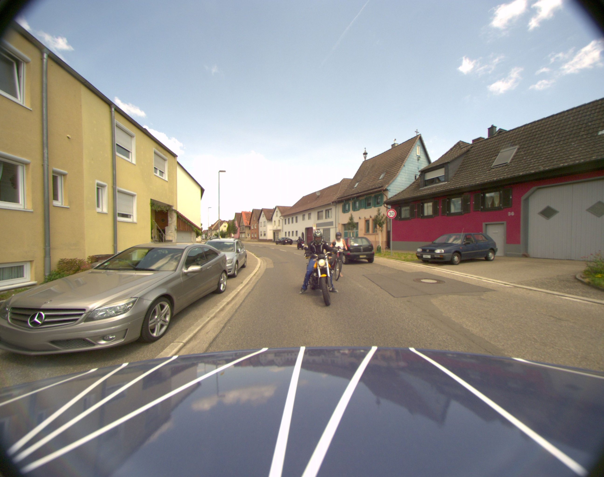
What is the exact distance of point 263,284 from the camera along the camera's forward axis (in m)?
7.56

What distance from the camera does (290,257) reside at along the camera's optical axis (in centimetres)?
1696

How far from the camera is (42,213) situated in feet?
19.3

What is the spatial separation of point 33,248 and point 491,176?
66.5 ft

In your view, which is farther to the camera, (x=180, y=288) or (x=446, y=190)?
(x=446, y=190)

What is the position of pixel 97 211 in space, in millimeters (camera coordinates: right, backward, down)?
(-7796, -8034, -1120)

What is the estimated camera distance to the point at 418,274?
8.48 m

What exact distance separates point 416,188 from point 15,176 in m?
21.4

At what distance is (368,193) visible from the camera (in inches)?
862

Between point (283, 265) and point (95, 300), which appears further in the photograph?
point (283, 265)

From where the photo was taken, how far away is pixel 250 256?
1908 centimetres

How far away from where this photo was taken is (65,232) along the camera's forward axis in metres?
6.67

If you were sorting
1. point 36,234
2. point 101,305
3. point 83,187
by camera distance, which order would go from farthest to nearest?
point 83,187 > point 36,234 > point 101,305

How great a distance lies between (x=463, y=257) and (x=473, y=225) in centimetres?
580

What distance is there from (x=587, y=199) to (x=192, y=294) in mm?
16252

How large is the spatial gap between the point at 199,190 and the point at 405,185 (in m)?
22.1

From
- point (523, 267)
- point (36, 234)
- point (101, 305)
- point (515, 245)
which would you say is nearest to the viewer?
point (101, 305)

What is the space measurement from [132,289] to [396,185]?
2205cm

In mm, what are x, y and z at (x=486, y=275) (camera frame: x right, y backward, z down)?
(6619, -7646, 1263)

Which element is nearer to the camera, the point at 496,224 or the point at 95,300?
the point at 95,300

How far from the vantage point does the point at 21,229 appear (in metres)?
5.51

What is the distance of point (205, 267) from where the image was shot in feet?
16.5

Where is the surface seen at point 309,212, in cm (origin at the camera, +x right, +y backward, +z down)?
(109, -3645, -494)
